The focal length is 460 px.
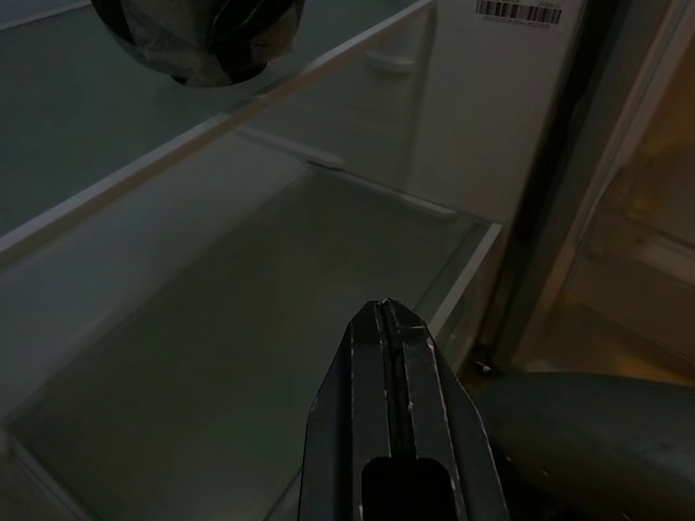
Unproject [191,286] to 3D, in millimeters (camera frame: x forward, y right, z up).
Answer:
(480, -163, -27)

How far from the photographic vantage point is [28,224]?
18.4 cm

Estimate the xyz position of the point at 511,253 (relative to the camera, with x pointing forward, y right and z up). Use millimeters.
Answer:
(552, 198, 8)

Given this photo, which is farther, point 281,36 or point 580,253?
point 580,253

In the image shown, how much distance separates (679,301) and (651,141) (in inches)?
6.68

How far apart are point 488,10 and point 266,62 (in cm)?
23.8

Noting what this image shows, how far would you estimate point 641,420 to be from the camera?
24.1cm

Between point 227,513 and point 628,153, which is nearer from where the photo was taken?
point 227,513

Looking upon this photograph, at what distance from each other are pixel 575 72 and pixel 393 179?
22.3 centimetres

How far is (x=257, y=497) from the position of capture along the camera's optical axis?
33.8cm

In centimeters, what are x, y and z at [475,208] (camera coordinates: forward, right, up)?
(52.9, 14.8, 6.0)

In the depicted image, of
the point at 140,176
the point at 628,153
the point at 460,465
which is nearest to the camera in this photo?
the point at 460,465

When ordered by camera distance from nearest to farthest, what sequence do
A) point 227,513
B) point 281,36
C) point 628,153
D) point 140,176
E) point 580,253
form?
point 140,176 → point 281,36 → point 227,513 → point 628,153 → point 580,253

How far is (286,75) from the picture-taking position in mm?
282

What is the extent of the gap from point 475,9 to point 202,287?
37.1 cm

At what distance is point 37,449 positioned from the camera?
1.205 feet

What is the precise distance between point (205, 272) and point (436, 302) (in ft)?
0.806

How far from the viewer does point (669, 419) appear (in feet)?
0.767

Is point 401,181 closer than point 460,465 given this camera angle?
No

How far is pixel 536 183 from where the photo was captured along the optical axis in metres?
0.483

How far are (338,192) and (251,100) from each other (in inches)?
12.92

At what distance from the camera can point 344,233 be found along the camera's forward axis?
533 mm

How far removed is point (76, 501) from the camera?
336mm
